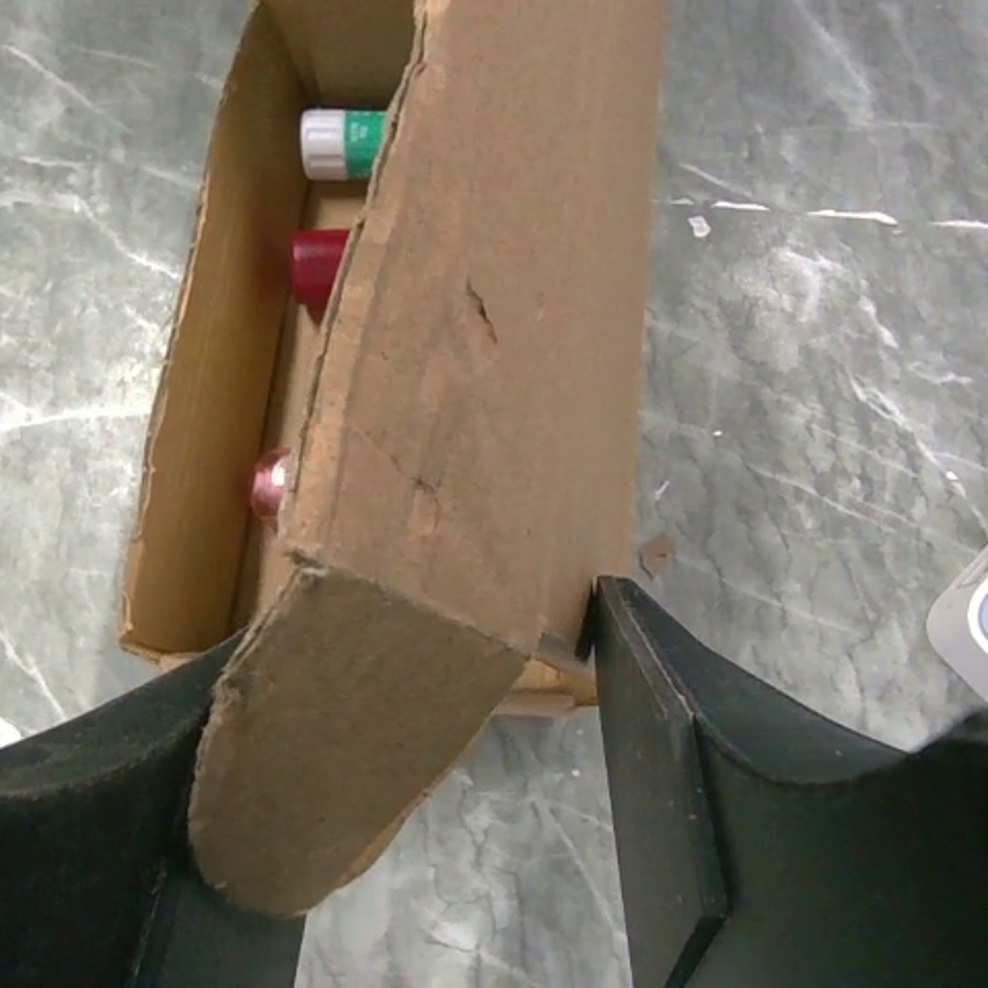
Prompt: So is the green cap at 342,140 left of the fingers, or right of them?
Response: left

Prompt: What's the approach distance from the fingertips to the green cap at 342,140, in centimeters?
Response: 16

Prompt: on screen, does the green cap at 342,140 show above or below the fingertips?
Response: above

